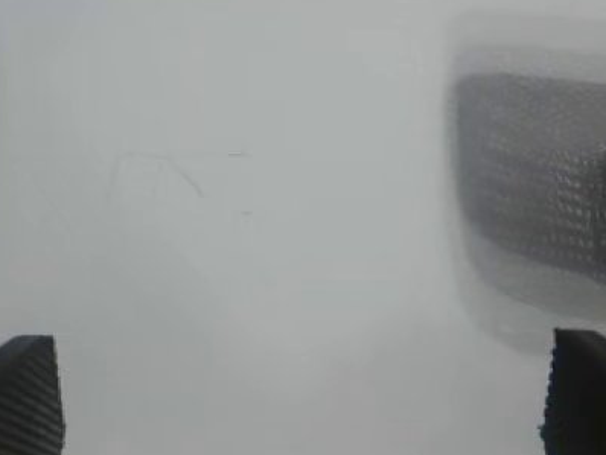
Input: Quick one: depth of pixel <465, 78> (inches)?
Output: 19.9 in
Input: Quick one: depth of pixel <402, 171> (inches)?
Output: 18.0 in
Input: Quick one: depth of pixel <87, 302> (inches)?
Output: 15.4 in
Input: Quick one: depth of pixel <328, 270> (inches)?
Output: 16.3 in
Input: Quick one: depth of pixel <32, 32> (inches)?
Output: 19.6 in
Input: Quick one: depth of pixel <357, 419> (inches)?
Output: 14.5 in
